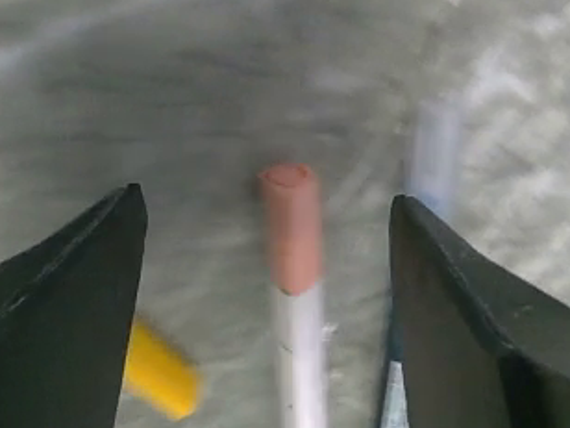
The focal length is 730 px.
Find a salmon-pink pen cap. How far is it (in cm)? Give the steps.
Position in the image: (289, 184)
Opposite edges: (268, 232), (320, 224)
Apparent size = sqrt((320 - 268)^2 + (232 - 224)^2) = 53 px
Actual size ≈ 1.2 cm
Distance from the camera = focal length * actual size / apparent size = 730 * 1.2 / 53 = 16.5 cm
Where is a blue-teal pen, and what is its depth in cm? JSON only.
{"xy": [433, 160], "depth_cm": 18.7}
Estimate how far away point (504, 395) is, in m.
0.066
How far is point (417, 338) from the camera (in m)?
0.114
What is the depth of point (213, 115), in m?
0.159
